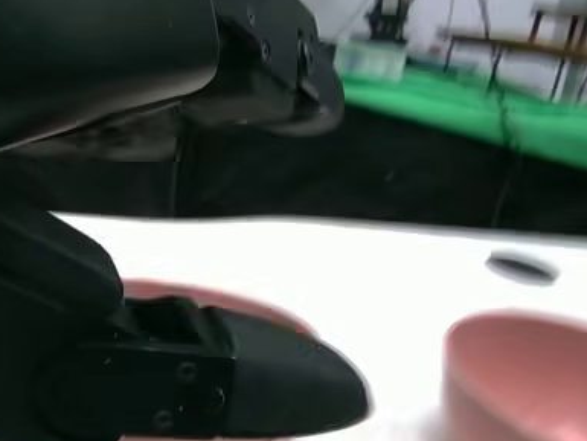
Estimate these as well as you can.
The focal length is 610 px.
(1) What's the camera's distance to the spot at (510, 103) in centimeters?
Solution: 103.1
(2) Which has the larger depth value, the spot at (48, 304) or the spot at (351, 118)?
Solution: spot at (351, 118)
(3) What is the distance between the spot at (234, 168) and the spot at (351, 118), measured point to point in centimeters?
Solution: 17.7
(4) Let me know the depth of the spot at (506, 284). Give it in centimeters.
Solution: 51.6
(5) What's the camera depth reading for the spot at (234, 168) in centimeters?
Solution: 85.9
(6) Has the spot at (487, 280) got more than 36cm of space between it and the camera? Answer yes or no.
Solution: yes
